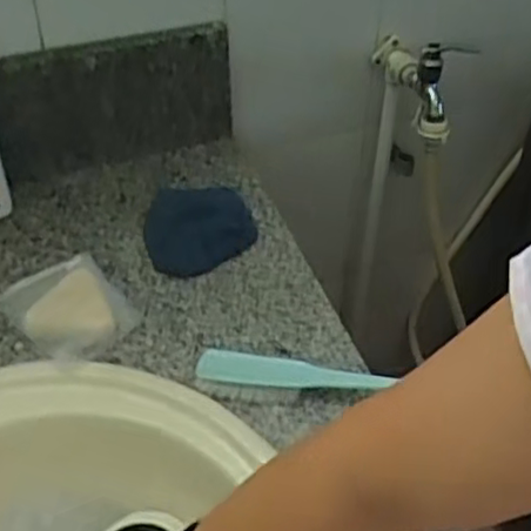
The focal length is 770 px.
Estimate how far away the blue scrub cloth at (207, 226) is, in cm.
83.9
